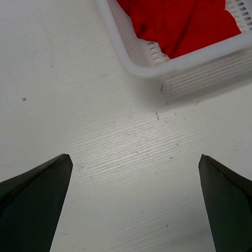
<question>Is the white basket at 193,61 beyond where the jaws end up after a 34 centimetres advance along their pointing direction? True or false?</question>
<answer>false</answer>
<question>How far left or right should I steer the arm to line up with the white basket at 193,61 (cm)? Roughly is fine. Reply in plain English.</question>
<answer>The side-to-side move that centers the gripper on the white basket at 193,61 is 6 centimetres right.</answer>
